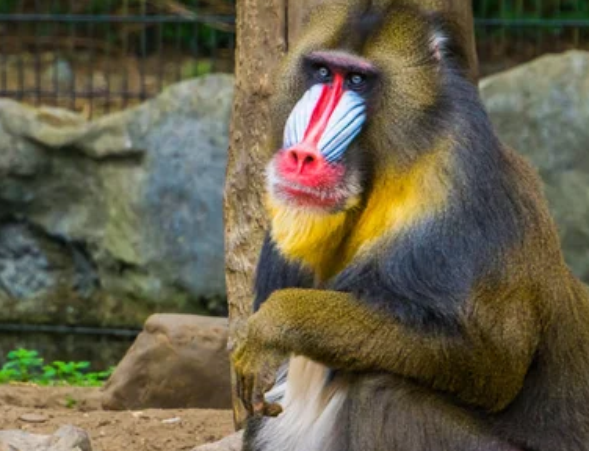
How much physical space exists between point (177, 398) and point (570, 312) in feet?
25.8

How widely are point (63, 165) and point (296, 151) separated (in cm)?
1475

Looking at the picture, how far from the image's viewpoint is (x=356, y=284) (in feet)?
31.6

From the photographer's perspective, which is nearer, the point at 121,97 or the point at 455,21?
the point at 455,21

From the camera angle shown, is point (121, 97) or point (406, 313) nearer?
point (406, 313)

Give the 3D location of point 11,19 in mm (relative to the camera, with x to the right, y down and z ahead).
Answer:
(-1979, -1442, 24671)

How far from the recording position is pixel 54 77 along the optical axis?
26263mm

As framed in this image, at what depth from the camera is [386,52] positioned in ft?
32.3

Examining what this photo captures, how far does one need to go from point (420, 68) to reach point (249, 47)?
4468 millimetres

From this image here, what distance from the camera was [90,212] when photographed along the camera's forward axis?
943 inches

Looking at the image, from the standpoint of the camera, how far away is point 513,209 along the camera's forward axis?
981cm

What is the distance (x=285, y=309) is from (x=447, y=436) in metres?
0.63

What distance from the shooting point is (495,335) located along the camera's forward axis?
9691 millimetres

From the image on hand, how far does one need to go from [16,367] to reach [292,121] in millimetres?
11284

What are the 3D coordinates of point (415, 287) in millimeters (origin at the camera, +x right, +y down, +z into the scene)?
(327, 166, 9487)

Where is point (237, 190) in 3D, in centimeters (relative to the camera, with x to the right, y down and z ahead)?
(-23, -14, 1441)

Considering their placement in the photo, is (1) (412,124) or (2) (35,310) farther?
(2) (35,310)

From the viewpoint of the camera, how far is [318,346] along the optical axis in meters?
9.56

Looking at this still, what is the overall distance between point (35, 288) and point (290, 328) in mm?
14478

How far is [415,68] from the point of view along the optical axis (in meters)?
9.82

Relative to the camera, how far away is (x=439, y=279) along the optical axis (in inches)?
374
